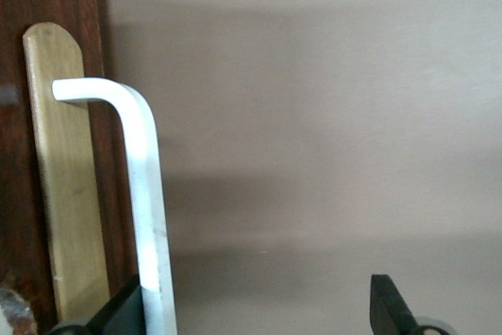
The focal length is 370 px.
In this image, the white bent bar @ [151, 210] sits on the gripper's left.
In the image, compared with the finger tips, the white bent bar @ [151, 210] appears higher.
